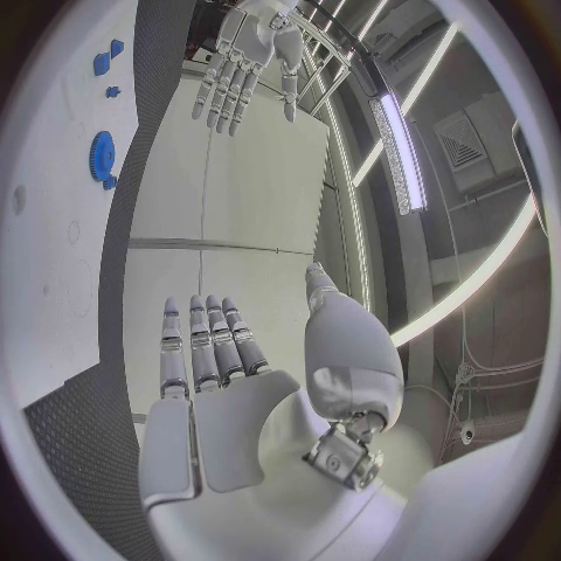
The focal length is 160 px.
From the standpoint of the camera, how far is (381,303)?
163.4cm

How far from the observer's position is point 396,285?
5.022ft

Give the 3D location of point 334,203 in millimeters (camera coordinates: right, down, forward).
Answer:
(824, -850, 2004)

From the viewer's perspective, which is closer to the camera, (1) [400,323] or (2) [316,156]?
(2) [316,156]

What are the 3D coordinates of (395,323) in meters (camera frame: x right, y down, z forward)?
(1.439, 0.413, 1.539)

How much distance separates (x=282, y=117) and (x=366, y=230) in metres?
1.40

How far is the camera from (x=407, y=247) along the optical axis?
137.1 cm

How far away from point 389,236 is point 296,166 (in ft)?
4.51

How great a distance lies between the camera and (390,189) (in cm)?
145.5

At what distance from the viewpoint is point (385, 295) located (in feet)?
5.45

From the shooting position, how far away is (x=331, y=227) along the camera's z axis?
2.09 metres

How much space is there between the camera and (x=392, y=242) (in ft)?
5.09

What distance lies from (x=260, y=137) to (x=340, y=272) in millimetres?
1683

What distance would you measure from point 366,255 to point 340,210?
64.3cm

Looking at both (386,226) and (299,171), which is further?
(386,226)

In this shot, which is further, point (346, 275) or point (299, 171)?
point (346, 275)

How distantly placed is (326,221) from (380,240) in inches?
30.59

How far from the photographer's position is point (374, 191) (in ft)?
5.50

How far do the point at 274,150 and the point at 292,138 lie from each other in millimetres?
165

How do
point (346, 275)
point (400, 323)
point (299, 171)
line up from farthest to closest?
point (346, 275)
point (400, 323)
point (299, 171)

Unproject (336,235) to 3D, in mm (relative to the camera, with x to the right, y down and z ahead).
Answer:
(834, -495, 2049)

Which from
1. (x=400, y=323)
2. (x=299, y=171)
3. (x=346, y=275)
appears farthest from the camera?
(x=346, y=275)

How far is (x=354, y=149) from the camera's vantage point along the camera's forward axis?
65.09 inches
